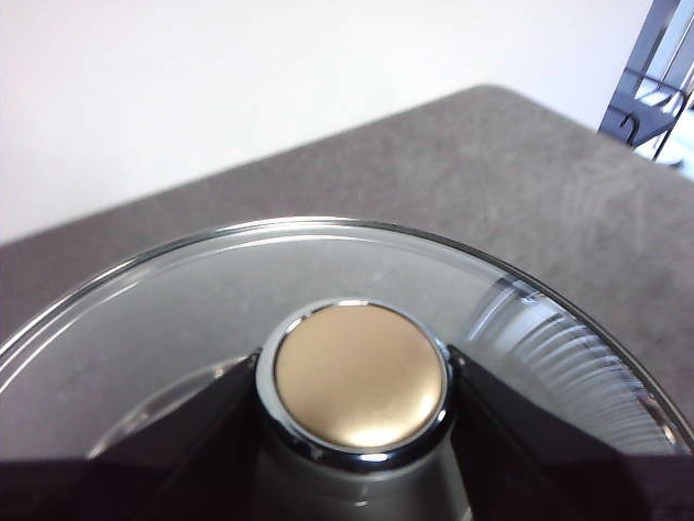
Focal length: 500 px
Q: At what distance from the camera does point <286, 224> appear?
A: Roughly 196 mm from the viewpoint.
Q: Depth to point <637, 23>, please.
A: Depth: 1267 mm.
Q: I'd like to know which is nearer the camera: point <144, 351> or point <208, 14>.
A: Going with point <144, 351>.
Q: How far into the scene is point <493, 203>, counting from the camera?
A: About 691 mm.
